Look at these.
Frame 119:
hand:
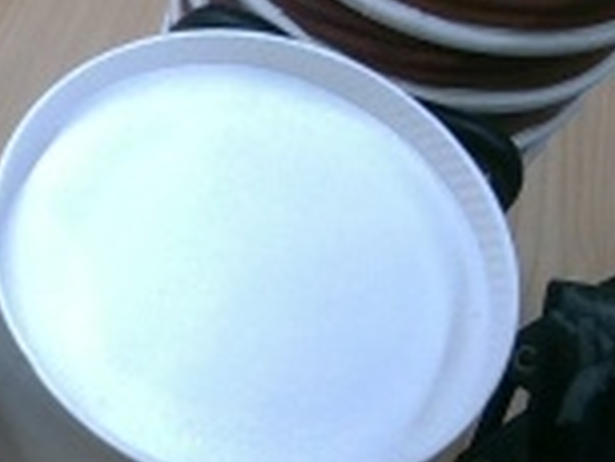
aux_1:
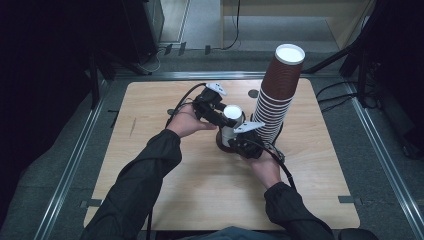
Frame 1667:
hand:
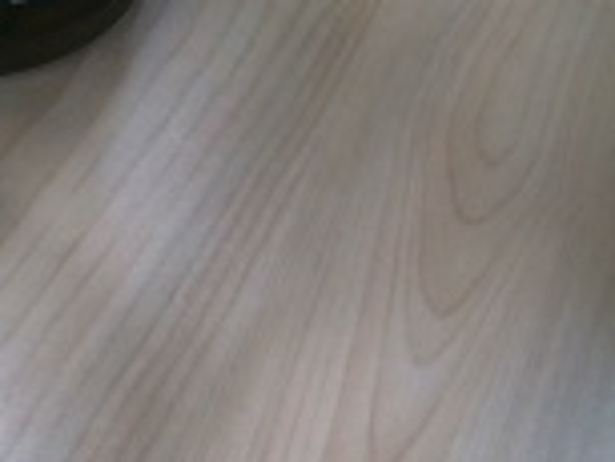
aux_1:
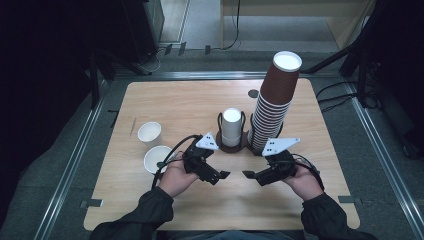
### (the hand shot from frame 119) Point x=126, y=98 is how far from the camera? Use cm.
About 9.6 centimetres

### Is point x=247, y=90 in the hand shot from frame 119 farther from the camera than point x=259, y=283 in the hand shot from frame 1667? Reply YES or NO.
NO

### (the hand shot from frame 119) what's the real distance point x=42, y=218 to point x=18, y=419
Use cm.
About 2.0 centimetres

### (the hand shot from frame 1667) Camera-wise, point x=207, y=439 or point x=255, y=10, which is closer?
Point x=207, y=439

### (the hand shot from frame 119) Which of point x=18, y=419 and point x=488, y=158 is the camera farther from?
Point x=488, y=158

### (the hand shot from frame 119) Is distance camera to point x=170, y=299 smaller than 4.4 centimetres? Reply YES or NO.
NO

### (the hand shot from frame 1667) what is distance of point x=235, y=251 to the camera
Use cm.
About 21.6 centimetres

